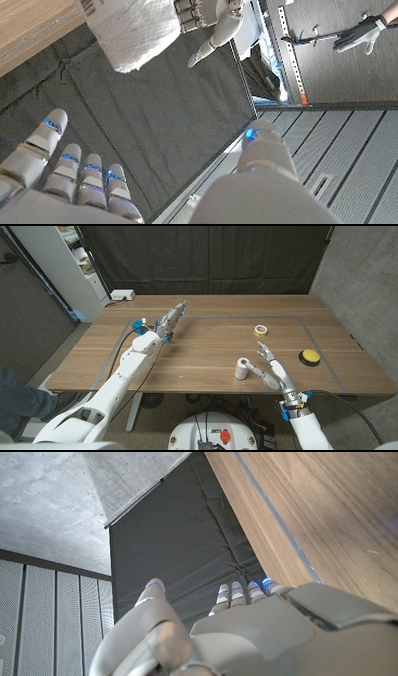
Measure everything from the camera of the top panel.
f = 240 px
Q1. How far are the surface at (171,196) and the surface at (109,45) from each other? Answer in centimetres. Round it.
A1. 114cm

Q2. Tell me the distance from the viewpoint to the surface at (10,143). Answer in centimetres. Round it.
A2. 68cm

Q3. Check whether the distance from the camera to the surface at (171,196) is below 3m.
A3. yes

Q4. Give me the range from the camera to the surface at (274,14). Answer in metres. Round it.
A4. 2.37m

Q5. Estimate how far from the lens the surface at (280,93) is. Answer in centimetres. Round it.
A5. 278cm

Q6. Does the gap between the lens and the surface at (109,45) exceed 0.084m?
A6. yes

